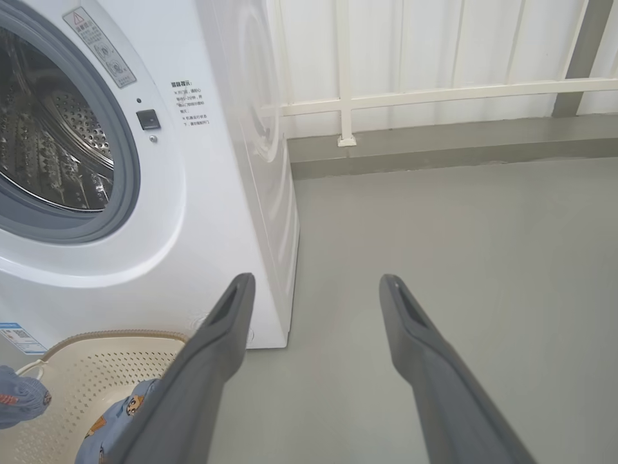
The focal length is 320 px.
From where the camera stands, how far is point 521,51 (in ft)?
3.698

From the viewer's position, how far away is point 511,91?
1148mm

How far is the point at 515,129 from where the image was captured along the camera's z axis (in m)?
1.226

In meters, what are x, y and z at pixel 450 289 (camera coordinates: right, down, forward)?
(0.316, 0.130, 0.713)

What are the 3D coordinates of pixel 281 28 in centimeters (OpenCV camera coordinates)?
(-9.6, -69.1, 113.7)

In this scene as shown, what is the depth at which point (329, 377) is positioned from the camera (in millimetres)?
575

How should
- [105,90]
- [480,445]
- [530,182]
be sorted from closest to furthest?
[480,445], [105,90], [530,182]

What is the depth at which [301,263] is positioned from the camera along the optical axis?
843 millimetres

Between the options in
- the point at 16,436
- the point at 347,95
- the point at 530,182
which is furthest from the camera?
the point at 347,95

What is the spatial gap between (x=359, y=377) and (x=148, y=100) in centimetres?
53.5

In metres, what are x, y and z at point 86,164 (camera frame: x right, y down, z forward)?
(-0.452, -0.137, 0.650)

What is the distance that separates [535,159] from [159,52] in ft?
4.108

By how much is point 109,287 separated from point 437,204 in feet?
2.910

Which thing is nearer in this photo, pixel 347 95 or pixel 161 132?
pixel 161 132

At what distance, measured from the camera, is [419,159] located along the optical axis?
1.178 metres

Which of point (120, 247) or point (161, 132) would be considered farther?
point (120, 247)

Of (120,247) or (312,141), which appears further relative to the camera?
(312,141)

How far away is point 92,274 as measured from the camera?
52.7 centimetres

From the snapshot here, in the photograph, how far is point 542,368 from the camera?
21.28 inches

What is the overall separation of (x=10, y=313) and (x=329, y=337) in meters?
0.613

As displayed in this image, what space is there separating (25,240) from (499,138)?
1.370m

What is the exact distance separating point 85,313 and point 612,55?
1.782m

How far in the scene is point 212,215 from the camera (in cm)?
43.2
